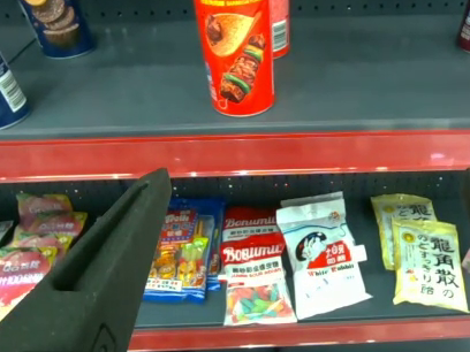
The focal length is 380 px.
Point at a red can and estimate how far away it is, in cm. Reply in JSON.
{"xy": [233, 8], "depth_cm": 31.1}
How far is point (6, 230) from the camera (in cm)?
82.3
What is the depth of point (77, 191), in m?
0.841
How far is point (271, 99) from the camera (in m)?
0.394
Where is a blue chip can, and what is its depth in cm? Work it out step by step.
Pixel: (51, 8)
Endpoints: (33, 27), (80, 8)
Span in pixels = sqrt((80 - 33)^2 + (27 - 8)^2) = 51 px
True span ≈ 6.1 cm
Depth = focal length * true span / span in pixels = 380 * 6.1 / 51 = 45.5 cm
